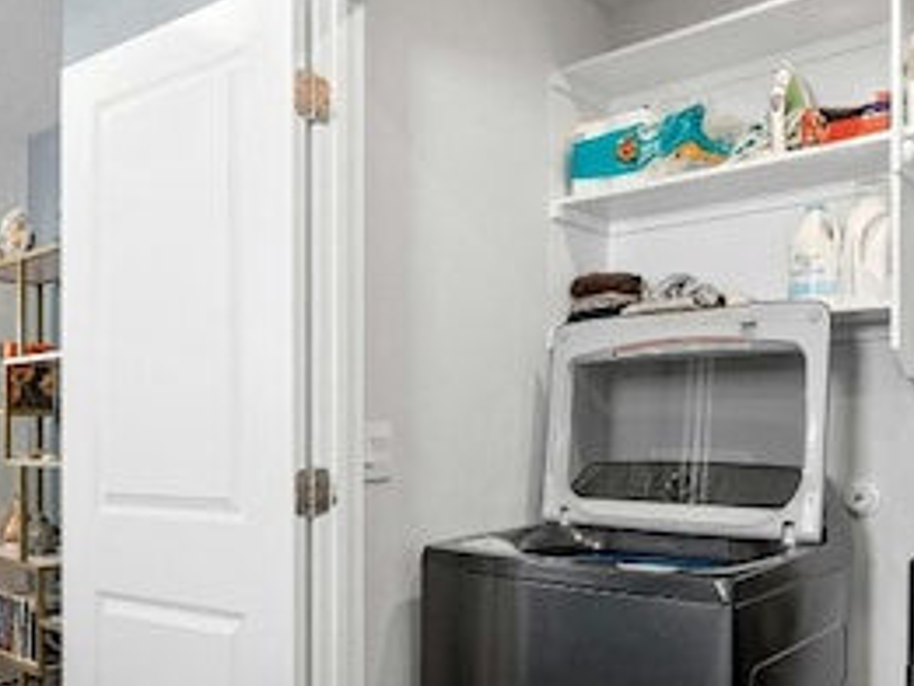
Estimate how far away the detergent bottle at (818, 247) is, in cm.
209.6
